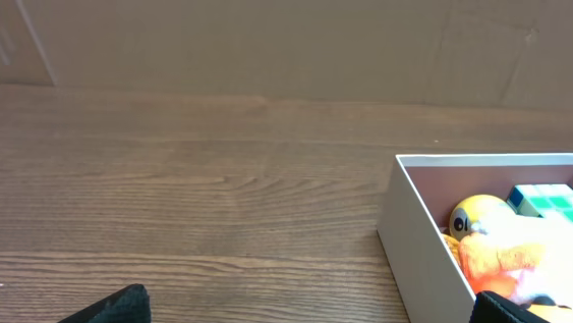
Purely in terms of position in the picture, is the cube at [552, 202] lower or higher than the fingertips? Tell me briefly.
The cube at [552, 202] is higher in the picture.

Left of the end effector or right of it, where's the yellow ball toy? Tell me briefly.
Right!

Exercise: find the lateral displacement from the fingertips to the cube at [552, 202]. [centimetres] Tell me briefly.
From here, 22.3 centimetres to the right.

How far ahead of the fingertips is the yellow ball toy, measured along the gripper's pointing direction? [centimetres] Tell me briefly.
Roughly 18.9 centimetres.

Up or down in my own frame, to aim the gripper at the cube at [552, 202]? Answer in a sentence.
Move the gripper down.

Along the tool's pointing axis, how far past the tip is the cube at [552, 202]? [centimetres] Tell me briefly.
The cube at [552, 202]: 19.6 centimetres.

